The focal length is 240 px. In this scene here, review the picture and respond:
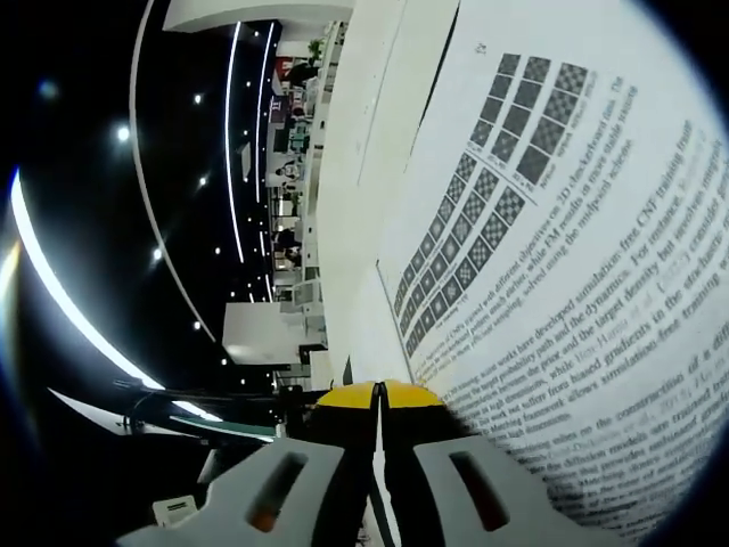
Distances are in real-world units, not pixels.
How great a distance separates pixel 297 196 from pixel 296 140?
53.69 inches

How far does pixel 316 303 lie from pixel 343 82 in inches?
121.93

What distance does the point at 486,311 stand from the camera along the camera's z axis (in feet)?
0.22

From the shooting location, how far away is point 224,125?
10.858 feet

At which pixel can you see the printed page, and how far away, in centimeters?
(570, 228), 3.9 centimeters

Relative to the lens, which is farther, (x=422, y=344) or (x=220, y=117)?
(x=220, y=117)

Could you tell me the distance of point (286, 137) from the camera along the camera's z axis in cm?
451.8

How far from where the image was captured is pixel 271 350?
3958mm

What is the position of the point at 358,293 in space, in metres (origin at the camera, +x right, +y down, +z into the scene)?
(-0.017, 0.016, 0.261)

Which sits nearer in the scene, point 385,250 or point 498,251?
point 498,251

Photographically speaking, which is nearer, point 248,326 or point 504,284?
point 504,284

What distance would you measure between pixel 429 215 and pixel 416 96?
0.285ft

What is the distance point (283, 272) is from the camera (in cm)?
491.6

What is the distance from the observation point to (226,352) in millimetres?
3918

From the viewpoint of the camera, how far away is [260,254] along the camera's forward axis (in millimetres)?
5257

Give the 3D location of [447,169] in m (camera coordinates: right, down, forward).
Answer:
(0.028, -0.042, 0.083)

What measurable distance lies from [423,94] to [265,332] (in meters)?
4.55

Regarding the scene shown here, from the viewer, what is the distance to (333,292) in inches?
18.35
